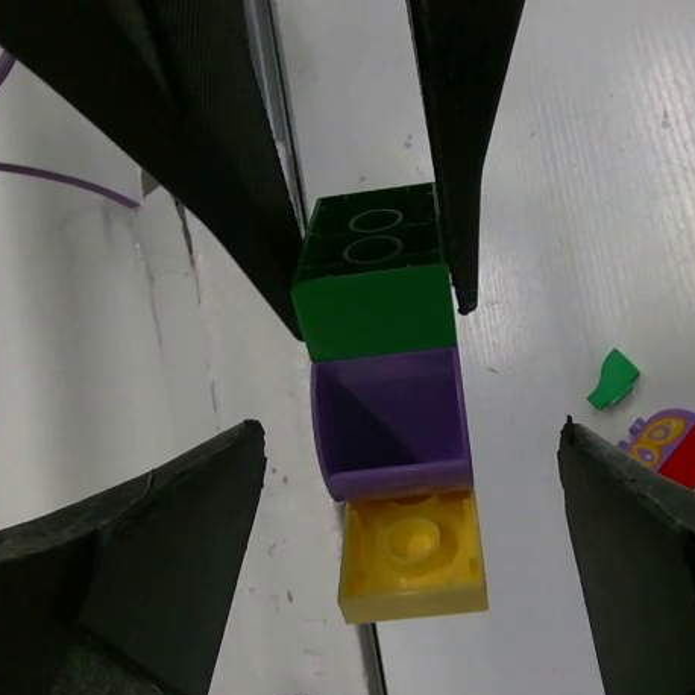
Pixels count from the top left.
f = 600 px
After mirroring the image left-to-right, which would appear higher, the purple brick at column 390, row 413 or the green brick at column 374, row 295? the green brick
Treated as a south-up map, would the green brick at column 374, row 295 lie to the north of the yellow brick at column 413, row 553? no
